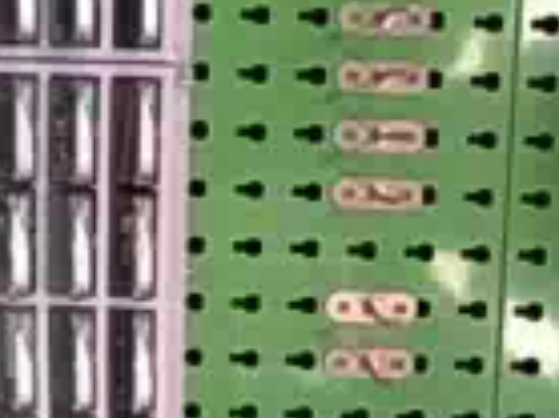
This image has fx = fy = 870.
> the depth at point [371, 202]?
29.8 in
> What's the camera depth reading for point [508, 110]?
29.6 in
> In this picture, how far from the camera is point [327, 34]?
29.4 in
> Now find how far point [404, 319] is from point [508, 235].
4.6 in
